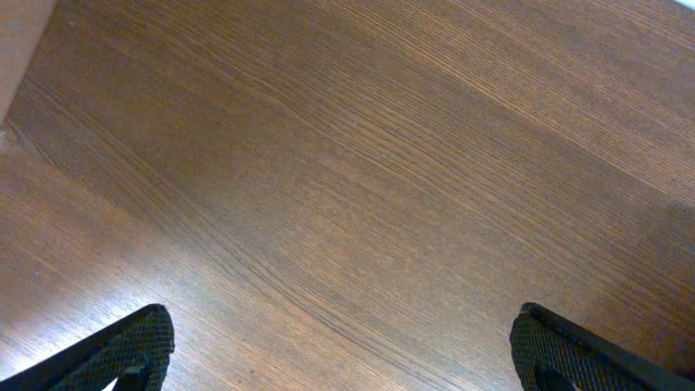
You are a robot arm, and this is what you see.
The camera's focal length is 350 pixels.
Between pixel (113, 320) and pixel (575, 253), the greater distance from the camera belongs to pixel (113, 320).
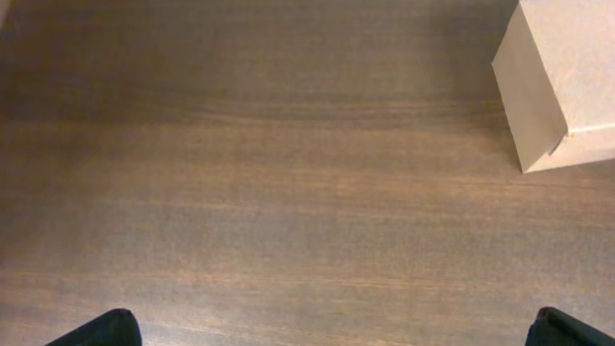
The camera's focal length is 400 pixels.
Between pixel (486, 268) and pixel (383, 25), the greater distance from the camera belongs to pixel (383, 25).
